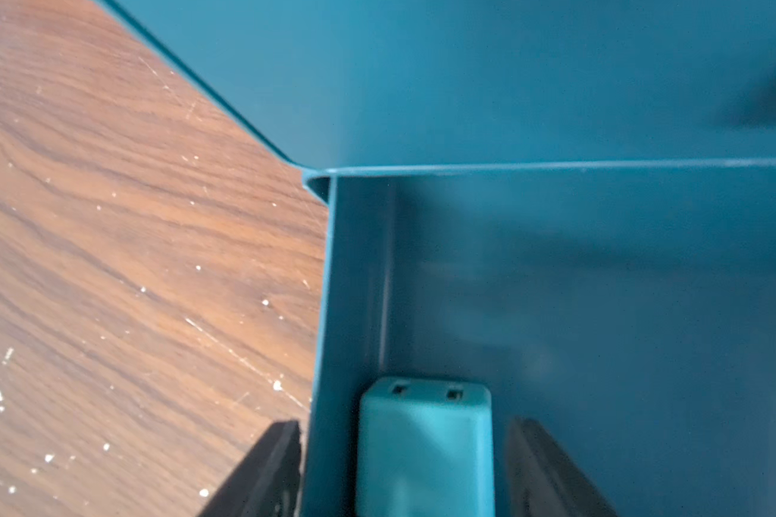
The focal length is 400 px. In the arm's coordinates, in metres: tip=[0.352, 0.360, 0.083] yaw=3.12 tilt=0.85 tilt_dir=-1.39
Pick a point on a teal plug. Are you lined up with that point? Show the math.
Teal plug: pixel (424, 467)
Spot straight below the gripper: (417, 435)
Offset right in the picture ≈ 0.002 m
Offset up in the picture ≈ -0.008 m
Picture right, in the arm's axes = (cos(yaw), sin(yaw)) = (cos(3.12), sin(3.12)) = (-1.000, 0.022)
Picture up, in the arm's axes = (-sin(yaw), cos(yaw)) = (-0.022, -1.000)
Move = offset right × picture right + offset up × picture up = 0.002 × (-1.000, 0.022) + (-0.008) × (-0.022, -1.000) = (-0.002, 0.008) m
Target = tip + move = (0.352, 0.360) + (-0.002, 0.008) = (0.350, 0.368) m
Length of the move = √((-0.002)² + 0.008²) = 0.008 m
Lined up (within 0.02 m)? 0.008 < 0.02, so yes
